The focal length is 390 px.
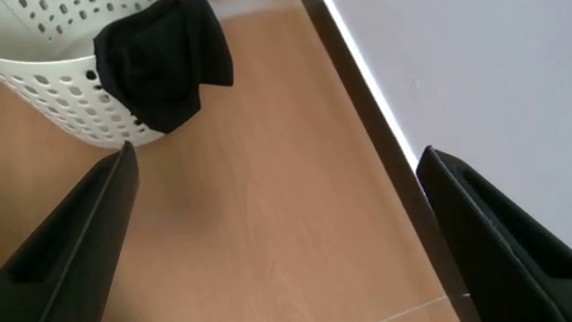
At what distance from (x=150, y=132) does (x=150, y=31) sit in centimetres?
27.1

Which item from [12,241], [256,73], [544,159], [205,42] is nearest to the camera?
[544,159]

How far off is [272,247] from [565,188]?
461 mm

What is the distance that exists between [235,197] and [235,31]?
431 mm

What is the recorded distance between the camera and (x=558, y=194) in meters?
0.491

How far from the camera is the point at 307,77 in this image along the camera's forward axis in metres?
0.924

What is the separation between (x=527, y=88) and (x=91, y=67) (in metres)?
0.557

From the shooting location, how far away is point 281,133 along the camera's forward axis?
853 mm

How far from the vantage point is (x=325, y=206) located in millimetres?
793

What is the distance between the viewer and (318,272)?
0.734 m

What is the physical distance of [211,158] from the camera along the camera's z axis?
809 mm

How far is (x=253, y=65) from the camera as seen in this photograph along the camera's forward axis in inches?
36.22

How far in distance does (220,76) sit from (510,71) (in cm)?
40.7

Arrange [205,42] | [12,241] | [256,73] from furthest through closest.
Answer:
[256,73] > [12,241] > [205,42]

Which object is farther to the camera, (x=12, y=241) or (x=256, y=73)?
(x=256, y=73)

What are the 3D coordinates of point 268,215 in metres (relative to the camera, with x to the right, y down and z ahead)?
(-0.035, 0.109, 0.771)

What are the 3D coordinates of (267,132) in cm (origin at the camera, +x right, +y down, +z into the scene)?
(-4.1, -6.1, 85.1)

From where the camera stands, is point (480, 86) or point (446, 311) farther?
point (446, 311)

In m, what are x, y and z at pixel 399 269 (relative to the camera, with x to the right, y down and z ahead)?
(0.216, 0.208, 0.755)

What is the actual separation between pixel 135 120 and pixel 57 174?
22.6 centimetres

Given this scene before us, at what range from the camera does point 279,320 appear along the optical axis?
0.690 meters

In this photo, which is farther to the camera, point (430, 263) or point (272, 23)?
point (272, 23)

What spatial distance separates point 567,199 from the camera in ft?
1.579
